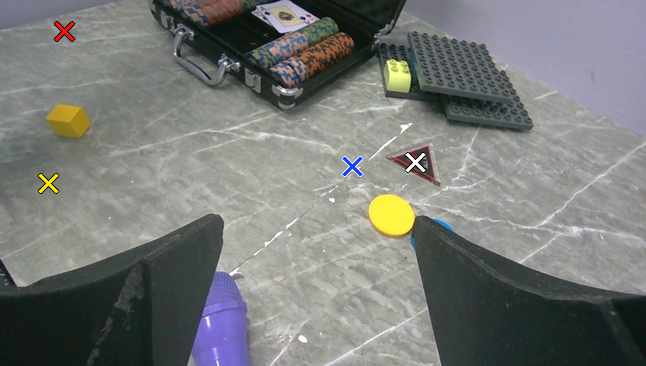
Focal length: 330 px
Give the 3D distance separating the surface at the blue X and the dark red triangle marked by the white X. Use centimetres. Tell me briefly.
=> Approximately 7.9 cm.
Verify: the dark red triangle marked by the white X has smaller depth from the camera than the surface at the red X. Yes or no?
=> yes
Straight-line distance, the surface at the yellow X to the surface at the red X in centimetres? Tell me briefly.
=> 28.7 cm
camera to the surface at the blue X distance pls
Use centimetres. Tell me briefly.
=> That's 39.4 cm.
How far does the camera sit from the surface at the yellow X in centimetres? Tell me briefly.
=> 32.7 cm.
